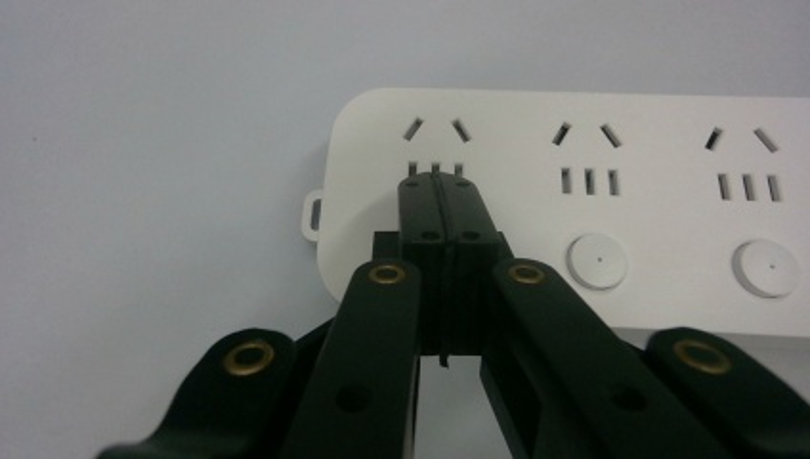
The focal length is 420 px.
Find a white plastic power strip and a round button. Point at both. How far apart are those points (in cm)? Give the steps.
White plastic power strip: at (644, 194), depth ≈ 11.1 cm
Round button: at (596, 261), depth ≈ 10.6 cm
Offset in the image plane ≈ 2.4 cm
Depth offset = 11.1 - 10.6 = 0.5 cm
Straight-line distance = sqrt(offset in the image plane^2 + depth offset^2) = sqrt(2.4^2 + 0.5^2) = 2.5 cm
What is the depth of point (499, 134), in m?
0.118
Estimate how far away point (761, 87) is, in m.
0.154
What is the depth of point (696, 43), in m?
0.161
